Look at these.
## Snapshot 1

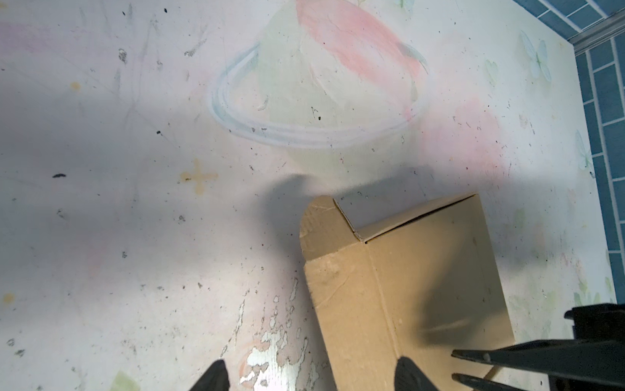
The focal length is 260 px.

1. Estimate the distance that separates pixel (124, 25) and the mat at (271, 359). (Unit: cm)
23.9
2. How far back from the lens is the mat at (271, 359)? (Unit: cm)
18.1
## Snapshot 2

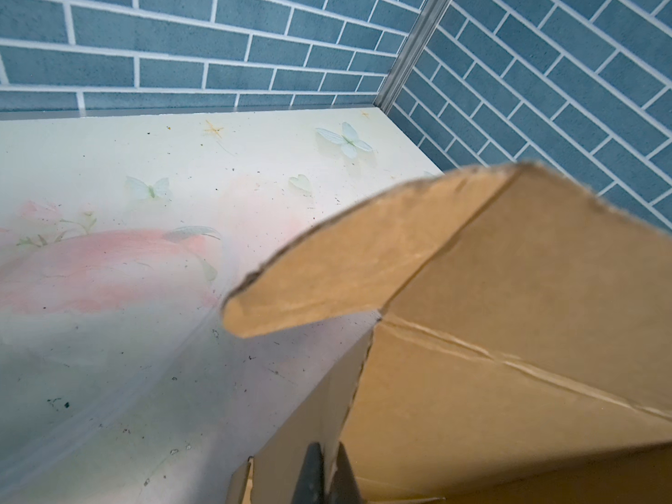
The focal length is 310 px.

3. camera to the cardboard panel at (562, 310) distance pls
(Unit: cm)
7.3
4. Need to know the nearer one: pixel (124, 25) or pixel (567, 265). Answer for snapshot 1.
pixel (124, 25)
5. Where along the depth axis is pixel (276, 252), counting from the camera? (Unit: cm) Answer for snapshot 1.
20.0
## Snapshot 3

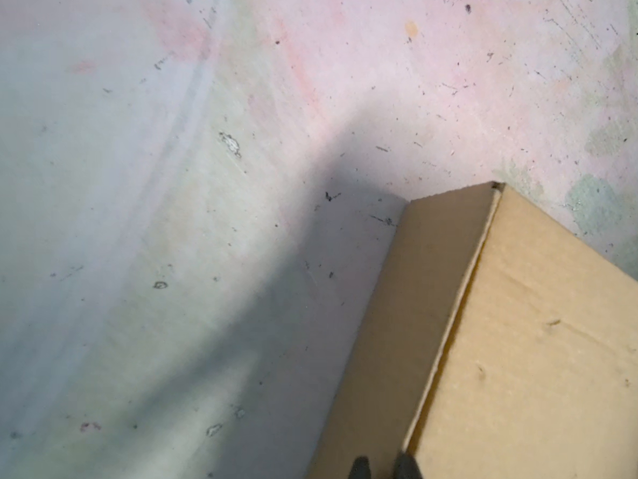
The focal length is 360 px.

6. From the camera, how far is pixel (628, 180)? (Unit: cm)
19.4
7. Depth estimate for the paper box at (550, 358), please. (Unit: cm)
10.3
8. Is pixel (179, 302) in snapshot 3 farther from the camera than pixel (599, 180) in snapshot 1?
No.
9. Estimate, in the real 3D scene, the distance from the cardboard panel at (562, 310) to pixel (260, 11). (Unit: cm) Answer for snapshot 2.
51.7
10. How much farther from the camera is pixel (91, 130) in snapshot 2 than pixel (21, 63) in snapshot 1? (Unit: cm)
18.8
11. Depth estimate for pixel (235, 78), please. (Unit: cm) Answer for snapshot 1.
21.2
